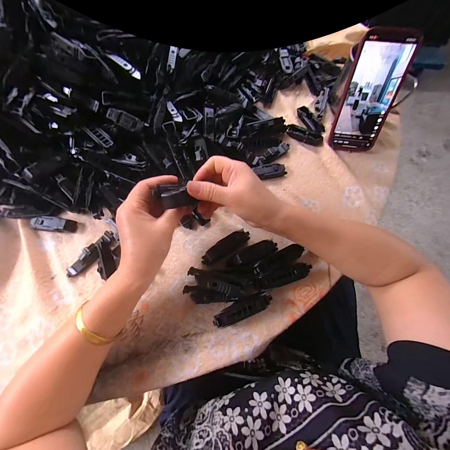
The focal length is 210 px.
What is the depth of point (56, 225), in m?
0.33
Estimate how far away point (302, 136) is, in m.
0.38
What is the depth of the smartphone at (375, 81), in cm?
33.1
